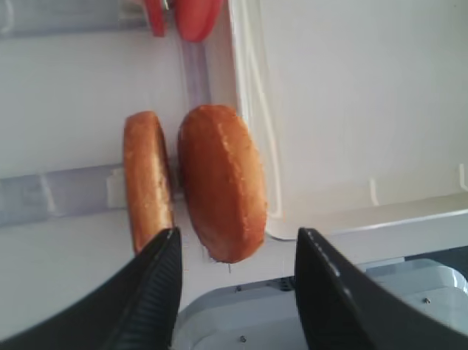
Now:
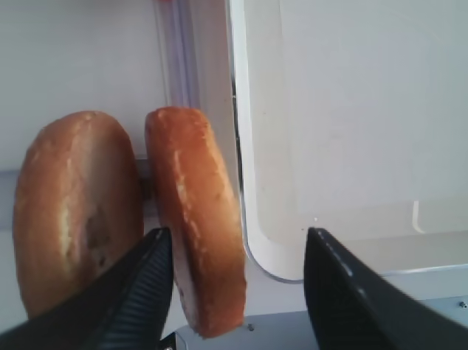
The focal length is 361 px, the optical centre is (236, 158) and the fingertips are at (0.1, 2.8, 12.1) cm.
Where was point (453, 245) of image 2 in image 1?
[400, 210]
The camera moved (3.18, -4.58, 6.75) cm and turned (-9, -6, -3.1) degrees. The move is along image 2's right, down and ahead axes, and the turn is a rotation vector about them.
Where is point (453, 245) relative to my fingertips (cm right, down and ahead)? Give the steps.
In image 1: (400, 210)
Lens distortion: small
With the camera's turn undone = (400, 210) rotated by (9, 6, 3.1) degrees = (444, 164)
Shift in y = 164 - 245 = -81 px
Pixels from centre = 164 - 158 = 6 px
Depth = (focal length × move down - pixels from centre × move ahead) / shift = (361 × (-4.58) - 6 × 6.75) / (-81) = (-1653.38 - 40.5) / (-81) = -1693.88 / (-81) = 20.9 cm
Right of the camera ≈ 12.4 cm
Down from the camera ≈ 4.9 cm
Offset = (right, down, depth) - fingertips = (12.4, 4.9, 20.9) - (0.1, 2.8, 12.1) = (12.3, 2.1, 8.8) cm
Would the fingertips close on that exact spot? no
